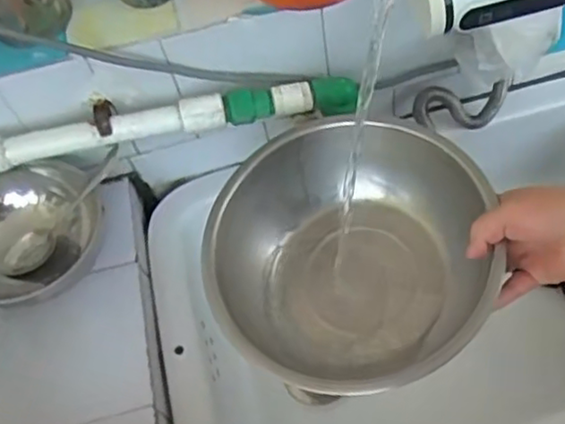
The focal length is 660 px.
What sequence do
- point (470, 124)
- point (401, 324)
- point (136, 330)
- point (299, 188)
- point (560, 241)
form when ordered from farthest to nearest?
point (470, 124)
point (136, 330)
point (299, 188)
point (401, 324)
point (560, 241)

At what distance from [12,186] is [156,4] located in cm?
23.2

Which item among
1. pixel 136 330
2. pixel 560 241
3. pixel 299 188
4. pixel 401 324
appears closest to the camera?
pixel 560 241

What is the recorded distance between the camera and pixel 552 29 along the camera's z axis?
631mm

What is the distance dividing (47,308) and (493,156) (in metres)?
0.54

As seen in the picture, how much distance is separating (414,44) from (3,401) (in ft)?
1.71

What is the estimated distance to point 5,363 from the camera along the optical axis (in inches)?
25.30

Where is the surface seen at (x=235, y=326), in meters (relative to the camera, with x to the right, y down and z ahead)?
(-0.034, 0.085, 0.505)

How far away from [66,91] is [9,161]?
8.3 centimetres

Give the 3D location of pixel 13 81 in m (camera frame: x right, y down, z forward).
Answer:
(-0.239, -0.118, 0.623)

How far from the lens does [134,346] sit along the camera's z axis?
66.1cm

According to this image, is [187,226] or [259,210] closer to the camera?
[259,210]

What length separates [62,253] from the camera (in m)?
0.73

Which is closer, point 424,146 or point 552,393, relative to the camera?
point 424,146

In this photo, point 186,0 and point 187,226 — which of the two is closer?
point 186,0

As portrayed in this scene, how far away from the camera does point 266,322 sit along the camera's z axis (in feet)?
1.81

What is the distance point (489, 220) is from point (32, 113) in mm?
440

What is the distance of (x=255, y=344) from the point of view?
1.678 ft

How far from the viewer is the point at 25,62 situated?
623 millimetres

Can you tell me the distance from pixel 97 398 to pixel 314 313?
0.732 ft

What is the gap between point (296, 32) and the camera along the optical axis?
2.096 ft

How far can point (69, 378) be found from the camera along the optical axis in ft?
2.11

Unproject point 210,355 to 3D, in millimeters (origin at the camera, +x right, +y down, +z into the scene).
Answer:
(-73, 149, 711)
